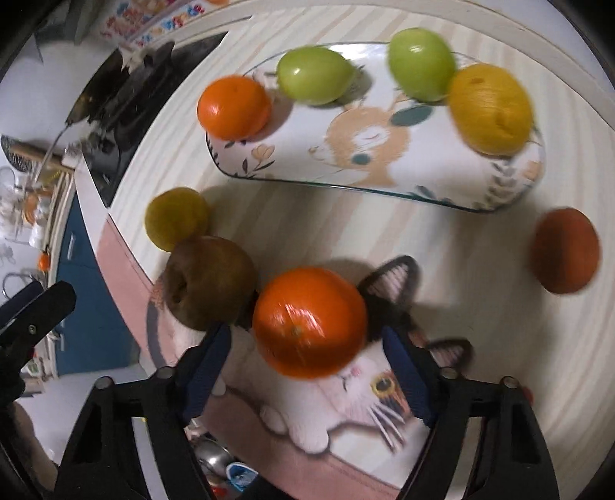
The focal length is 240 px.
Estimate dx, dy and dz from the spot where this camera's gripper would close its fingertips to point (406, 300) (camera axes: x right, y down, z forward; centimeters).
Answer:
(6.2, -1.2, 0.9)

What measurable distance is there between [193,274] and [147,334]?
0.553 feet

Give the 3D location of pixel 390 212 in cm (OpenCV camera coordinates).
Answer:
(5.6, -3.2, 14.8)

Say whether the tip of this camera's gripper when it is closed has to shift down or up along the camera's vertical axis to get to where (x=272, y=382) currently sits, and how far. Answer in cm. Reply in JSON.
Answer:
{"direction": "down", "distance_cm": 5.4}

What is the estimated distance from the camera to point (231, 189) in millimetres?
197

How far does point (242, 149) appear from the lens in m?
0.183

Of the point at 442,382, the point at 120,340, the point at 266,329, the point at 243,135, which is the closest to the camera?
the point at 442,382

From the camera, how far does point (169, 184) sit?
23.5 centimetres

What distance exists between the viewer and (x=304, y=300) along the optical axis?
110 millimetres

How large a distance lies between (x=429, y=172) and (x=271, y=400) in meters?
0.198

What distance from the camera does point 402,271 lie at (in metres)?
0.141

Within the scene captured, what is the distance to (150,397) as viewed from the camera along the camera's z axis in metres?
0.057

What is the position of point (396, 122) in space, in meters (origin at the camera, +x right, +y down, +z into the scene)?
(0.067, -0.102, 0.145)

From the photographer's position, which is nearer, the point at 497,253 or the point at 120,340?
the point at 497,253

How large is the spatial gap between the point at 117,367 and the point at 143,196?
1664 millimetres

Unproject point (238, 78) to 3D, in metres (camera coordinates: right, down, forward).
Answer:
(-0.054, -0.146, 0.143)

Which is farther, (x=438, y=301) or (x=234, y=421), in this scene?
(x=234, y=421)

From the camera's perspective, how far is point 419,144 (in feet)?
0.451

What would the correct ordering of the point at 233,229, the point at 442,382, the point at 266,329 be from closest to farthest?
the point at 442,382 → the point at 266,329 → the point at 233,229

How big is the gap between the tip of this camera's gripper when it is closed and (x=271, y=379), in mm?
67

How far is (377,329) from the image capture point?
14.2 cm

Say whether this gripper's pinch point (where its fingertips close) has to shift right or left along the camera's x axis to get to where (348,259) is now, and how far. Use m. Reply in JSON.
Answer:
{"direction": "right", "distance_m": 0.027}

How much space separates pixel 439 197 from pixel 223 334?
0.133m

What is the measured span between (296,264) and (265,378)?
0.090m

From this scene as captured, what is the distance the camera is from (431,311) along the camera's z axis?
0.131m

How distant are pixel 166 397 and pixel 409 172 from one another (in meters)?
0.172

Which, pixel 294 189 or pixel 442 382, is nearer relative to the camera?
pixel 442 382
